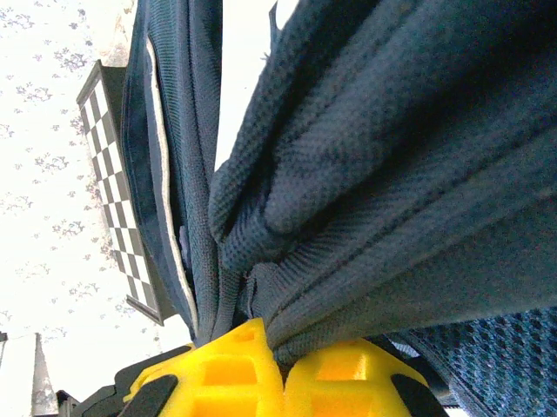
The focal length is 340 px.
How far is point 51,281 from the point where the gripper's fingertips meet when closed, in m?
0.631

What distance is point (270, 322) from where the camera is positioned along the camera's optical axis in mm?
78

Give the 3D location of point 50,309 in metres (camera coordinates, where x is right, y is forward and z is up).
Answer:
(-0.394, 0.578, -0.174)

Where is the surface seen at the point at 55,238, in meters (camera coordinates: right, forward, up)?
(-0.388, 0.580, -0.052)

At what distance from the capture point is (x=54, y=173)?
57.8cm

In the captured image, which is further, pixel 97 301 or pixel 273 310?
pixel 97 301

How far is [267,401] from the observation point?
56 millimetres

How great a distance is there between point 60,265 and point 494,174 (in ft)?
2.255

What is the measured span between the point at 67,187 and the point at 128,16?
0.320m

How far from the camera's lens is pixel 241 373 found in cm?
7.2

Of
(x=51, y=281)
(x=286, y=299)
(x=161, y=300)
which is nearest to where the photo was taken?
(x=286, y=299)

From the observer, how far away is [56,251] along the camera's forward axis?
0.581m

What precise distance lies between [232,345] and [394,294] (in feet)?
0.124

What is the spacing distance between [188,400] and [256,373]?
0.014 meters

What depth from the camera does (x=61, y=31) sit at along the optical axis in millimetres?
580

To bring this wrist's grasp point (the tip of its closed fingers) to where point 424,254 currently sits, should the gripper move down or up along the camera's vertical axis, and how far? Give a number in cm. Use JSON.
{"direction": "up", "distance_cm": 2.9}

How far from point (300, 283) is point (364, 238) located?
0.018m

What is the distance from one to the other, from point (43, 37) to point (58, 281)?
415 millimetres

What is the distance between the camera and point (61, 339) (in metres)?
0.587

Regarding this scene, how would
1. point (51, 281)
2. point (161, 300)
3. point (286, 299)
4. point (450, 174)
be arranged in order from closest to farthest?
point (450, 174)
point (286, 299)
point (161, 300)
point (51, 281)

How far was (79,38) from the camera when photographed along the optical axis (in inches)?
23.53

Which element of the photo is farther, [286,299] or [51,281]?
[51,281]

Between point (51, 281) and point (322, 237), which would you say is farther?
point (51, 281)

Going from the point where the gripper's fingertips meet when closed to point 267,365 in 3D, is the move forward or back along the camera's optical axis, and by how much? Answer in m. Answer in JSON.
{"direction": "back", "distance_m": 0.026}

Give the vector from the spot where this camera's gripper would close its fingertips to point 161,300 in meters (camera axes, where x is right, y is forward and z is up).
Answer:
(-0.163, 0.368, -0.090)

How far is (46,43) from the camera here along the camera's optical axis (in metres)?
0.568

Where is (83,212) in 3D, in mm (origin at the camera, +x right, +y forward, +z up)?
(-354, 606, -7)
